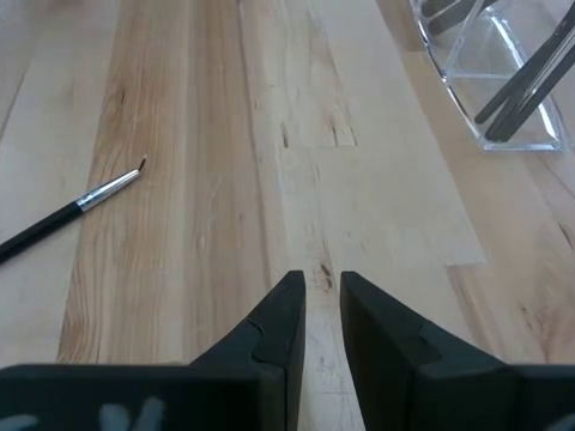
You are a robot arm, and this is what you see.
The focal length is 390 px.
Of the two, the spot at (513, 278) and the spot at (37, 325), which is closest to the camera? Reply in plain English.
The nearer to the camera, of the spot at (513, 278) and the spot at (37, 325), is the spot at (37, 325).

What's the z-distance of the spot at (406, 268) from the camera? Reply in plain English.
The camera sees the spot at (406, 268) at a depth of 16.6 cm.

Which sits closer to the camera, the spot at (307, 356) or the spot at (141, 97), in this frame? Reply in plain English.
For the spot at (307, 356) versus the spot at (141, 97), closer to the camera is the spot at (307, 356).

